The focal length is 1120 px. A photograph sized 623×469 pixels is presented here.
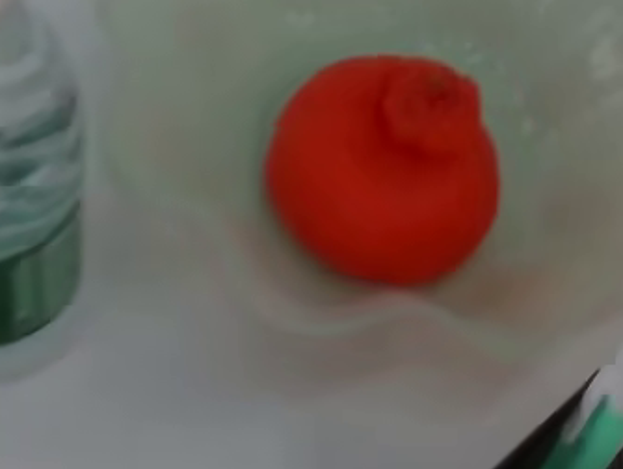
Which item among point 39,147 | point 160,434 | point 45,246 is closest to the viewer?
point 39,147

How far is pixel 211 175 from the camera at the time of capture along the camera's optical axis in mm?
413

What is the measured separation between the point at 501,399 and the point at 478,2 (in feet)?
0.528

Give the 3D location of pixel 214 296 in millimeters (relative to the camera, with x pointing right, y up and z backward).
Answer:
(-33, -21, -397)

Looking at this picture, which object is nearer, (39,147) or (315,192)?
(39,147)

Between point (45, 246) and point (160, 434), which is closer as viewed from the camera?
point (45, 246)

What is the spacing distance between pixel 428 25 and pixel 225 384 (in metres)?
0.172

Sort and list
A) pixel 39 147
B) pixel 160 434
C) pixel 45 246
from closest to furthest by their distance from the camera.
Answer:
pixel 39 147, pixel 45 246, pixel 160 434

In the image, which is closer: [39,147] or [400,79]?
[39,147]

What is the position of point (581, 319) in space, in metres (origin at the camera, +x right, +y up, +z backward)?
(0.096, -0.030, -0.400)

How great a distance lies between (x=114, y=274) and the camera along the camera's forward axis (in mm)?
394

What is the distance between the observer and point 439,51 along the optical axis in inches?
17.87

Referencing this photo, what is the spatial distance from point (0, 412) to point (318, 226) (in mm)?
114

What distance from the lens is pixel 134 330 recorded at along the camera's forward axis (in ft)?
1.265

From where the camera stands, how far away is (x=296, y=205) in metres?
0.377

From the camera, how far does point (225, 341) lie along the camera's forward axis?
15.30 inches

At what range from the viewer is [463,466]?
381 mm

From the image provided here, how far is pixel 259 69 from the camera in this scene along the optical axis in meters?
0.431

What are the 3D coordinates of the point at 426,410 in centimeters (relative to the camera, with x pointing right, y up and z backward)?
(4.0, -6.0, -38.9)

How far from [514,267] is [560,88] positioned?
0.252 ft

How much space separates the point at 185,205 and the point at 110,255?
0.108 feet

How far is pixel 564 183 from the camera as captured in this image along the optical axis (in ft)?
1.394

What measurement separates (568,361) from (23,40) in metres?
0.235
